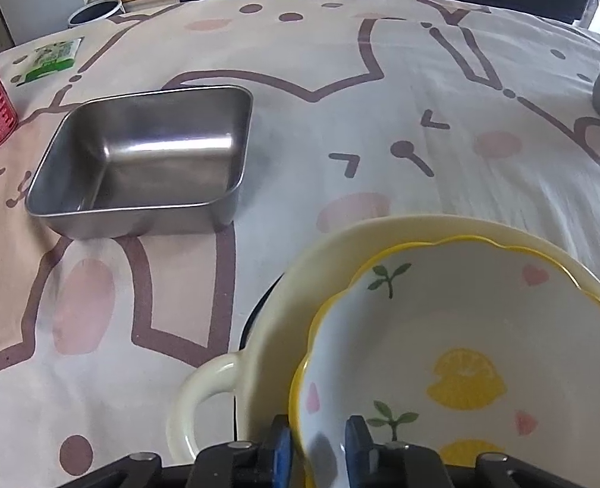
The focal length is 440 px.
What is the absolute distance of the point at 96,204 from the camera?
0.28 m

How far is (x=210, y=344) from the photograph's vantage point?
0.744 feet

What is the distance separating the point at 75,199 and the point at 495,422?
0.28 m

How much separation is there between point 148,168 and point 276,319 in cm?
19.2

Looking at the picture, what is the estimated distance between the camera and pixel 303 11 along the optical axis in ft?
1.43

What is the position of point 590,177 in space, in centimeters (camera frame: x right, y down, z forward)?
(23.3, -6.5, 30.5)

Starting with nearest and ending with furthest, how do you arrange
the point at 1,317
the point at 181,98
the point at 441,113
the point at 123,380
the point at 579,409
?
the point at 579,409 → the point at 123,380 → the point at 1,317 → the point at 181,98 → the point at 441,113

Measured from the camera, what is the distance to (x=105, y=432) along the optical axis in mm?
198

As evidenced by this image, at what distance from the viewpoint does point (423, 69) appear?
37.3 cm

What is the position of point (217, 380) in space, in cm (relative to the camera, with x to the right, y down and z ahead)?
(-2.9, 4.6, 14.6)

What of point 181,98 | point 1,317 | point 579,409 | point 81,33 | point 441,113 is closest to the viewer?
point 579,409

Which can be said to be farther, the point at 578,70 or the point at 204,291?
the point at 578,70

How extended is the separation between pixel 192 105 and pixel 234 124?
3.2 cm

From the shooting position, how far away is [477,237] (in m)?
0.18

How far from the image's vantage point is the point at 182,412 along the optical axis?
0.13 metres

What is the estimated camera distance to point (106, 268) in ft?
0.84

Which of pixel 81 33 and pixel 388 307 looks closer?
pixel 388 307

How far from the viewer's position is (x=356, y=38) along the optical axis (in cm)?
40.1

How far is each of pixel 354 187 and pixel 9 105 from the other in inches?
12.81

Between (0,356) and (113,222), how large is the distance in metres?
0.11

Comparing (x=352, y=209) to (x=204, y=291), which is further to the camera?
(x=352, y=209)

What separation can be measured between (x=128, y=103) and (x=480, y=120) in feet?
0.88

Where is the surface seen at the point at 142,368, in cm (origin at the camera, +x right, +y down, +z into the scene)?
(-8.4, 6.3, 21.9)
